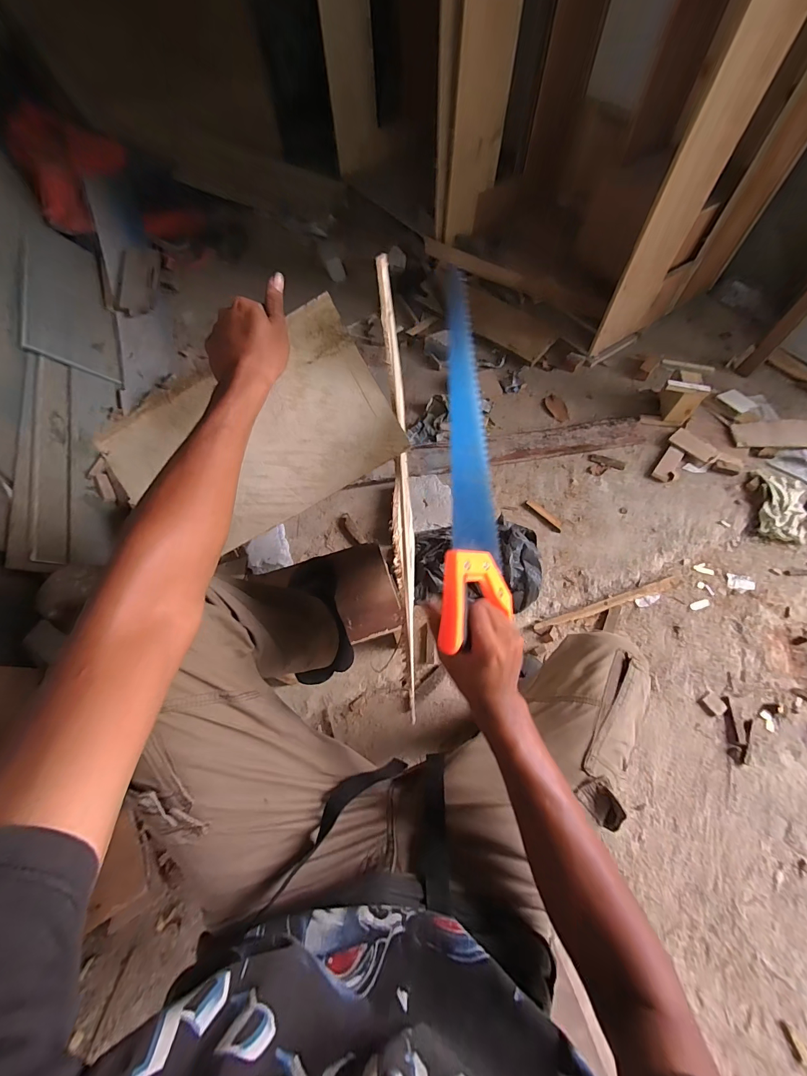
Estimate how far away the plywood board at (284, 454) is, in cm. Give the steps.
Edges: (127, 504), (366, 365)
Real size ≈ 33.1 cm
Apparent size = √((366 − 127)² + (504 − 365)²) = 276 px
Focal length ≈ 380 px
Depth = focal length × real size / apparent size = 380 × 33.1 / 276 = 45.6 cm
